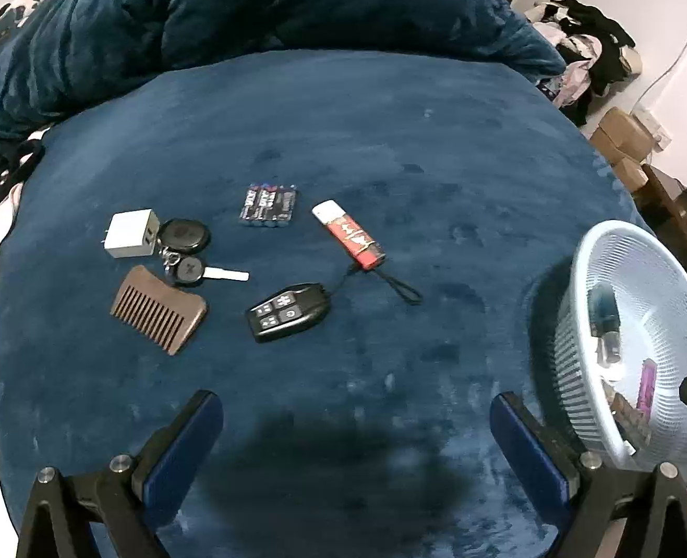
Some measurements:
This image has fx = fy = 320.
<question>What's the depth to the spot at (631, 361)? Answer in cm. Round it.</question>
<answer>about 23 centimeters</answer>
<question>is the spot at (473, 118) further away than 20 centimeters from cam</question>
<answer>yep</answer>
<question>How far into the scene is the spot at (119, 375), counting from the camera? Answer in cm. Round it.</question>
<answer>about 20 centimeters</answer>
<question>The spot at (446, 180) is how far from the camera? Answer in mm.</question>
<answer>about 333 millimeters</answer>
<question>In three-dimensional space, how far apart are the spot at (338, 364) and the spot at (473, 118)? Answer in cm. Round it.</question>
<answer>about 42 centimeters</answer>
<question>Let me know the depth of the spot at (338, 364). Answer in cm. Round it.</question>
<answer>about 22 centimeters</answer>
